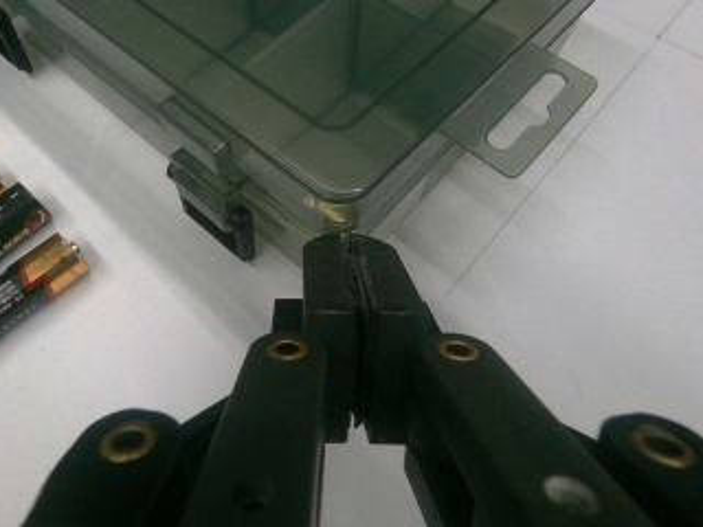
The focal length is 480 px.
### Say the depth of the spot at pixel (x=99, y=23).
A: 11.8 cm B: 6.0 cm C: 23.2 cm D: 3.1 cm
A

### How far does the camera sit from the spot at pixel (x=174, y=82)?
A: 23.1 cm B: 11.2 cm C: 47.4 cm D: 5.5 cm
B

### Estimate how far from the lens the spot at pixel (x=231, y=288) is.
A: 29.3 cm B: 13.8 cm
B

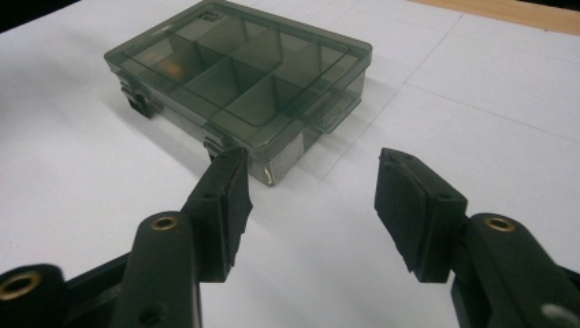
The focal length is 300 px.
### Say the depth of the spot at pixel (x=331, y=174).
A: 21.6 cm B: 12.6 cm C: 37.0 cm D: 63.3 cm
A

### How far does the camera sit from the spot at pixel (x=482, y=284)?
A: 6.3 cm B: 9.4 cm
A

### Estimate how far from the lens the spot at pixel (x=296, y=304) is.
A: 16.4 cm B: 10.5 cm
A

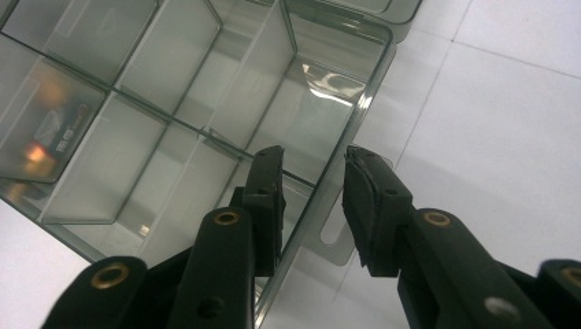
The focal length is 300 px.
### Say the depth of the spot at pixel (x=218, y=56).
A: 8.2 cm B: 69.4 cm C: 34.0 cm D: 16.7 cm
D

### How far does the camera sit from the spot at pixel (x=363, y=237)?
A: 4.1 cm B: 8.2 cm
B

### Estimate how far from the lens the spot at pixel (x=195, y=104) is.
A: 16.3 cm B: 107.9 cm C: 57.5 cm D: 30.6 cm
A

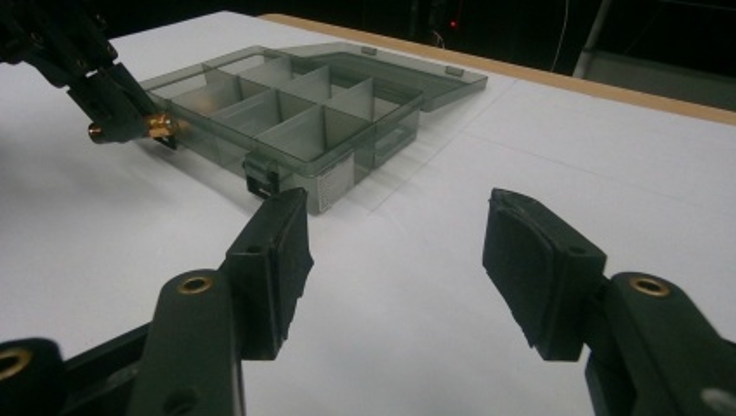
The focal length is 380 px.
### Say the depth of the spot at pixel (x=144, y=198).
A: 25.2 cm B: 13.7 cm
A

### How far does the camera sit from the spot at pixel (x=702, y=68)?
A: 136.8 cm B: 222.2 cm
A

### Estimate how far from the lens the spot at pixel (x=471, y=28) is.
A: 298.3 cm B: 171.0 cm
B

